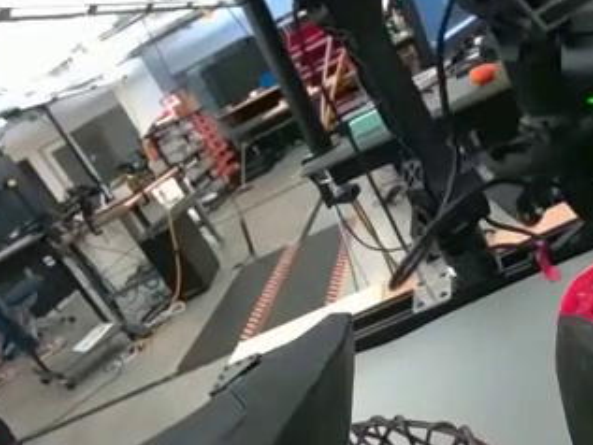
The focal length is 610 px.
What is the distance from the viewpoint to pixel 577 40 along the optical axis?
0.372 m

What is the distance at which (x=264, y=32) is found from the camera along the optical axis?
1.167 metres

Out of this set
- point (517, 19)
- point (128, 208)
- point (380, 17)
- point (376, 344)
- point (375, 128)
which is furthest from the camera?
point (128, 208)

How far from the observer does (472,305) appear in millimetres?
670

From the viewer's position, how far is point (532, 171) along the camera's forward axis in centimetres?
43.1

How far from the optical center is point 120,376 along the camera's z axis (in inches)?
145.70

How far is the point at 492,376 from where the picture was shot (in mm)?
541

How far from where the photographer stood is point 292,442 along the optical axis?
2.66 inches

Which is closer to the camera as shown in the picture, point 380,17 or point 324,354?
point 324,354

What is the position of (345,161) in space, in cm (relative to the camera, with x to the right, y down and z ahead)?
(9.7, -11.6, 116.7)

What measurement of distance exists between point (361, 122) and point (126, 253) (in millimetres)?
3626

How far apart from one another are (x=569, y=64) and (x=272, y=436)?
38.7cm

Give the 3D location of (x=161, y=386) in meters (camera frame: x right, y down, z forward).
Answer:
(-0.668, 0.838, 3.236)

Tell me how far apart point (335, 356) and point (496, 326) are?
56.8cm

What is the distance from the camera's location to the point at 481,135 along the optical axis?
3.404ft

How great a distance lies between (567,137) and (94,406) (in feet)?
11.443

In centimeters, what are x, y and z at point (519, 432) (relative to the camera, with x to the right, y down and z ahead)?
(17.8, 16.9, 46.0)

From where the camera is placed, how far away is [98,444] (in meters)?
3.027

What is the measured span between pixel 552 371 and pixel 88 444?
9.879 ft

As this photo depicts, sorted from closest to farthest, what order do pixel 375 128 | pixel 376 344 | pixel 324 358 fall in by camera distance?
pixel 324 358, pixel 376 344, pixel 375 128

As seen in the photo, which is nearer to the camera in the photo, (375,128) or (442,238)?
(442,238)

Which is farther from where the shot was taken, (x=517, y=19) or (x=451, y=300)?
(x=451, y=300)

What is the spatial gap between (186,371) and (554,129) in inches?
119.29
